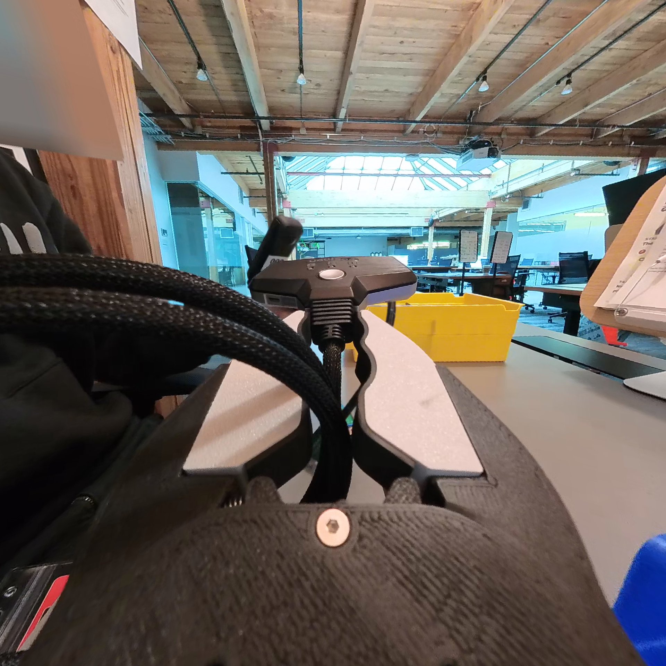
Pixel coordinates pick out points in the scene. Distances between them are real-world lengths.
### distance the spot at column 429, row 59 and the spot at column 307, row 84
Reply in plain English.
Straight-line distance, the spot at column 429, row 59 to the spot at column 307, row 84: 1.65 metres.

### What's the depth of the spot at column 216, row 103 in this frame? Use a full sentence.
In this image, the depth of the spot at column 216, row 103 is roughly 4.37 metres.

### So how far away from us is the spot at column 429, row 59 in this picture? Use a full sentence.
The depth of the spot at column 429, row 59 is 3.57 metres.

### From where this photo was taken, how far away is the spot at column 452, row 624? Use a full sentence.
From the lens, the spot at column 452, row 624 is about 0.04 metres away.

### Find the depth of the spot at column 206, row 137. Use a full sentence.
The depth of the spot at column 206, row 137 is 4.63 metres.

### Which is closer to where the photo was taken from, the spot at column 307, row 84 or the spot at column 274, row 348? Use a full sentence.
Between the spot at column 307, row 84 and the spot at column 274, row 348, the one more in the foreground is the spot at column 274, row 348.

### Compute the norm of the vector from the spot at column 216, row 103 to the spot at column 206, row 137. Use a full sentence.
The spot at column 206, row 137 lies at a distance from the spot at column 216, row 103 of about 0.53 metres.

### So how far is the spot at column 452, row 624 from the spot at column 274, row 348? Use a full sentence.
The Euclidean distance from the spot at column 452, row 624 to the spot at column 274, row 348 measures 0.06 metres.

